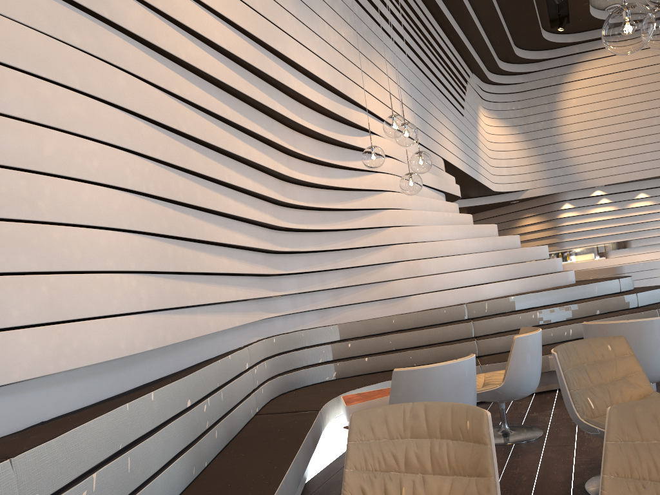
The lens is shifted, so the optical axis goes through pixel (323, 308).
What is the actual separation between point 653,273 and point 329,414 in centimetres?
1082

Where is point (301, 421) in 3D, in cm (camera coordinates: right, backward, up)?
(-15, -394, -78)

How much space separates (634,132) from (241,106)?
453 inches

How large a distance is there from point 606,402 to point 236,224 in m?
2.48

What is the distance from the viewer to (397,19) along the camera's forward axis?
6.75 m

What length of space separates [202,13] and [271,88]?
87 centimetres

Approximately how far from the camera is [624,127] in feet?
40.2

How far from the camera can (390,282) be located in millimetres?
5778

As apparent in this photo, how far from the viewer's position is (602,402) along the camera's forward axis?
10.2 feet

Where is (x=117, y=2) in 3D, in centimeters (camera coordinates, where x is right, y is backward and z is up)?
(-91, -250, 135)

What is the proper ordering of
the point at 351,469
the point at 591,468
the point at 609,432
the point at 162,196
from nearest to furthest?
the point at 609,432, the point at 351,469, the point at 162,196, the point at 591,468

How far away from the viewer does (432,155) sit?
7.52m

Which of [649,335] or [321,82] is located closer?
[649,335]

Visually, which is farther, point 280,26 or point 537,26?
point 537,26

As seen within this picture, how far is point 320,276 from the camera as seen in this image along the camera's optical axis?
214 inches

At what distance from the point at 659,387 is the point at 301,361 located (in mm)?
3193

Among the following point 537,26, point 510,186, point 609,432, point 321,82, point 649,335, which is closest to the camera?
point 609,432

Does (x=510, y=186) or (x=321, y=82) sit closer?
(x=321, y=82)

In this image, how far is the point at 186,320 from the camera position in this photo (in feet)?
10.0

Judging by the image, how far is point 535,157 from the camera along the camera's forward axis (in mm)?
12673

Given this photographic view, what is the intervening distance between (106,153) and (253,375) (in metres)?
2.39

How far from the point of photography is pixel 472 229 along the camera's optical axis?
6.83 meters

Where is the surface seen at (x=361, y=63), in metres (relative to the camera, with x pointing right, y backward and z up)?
(0.36, -5.33, 2.30)
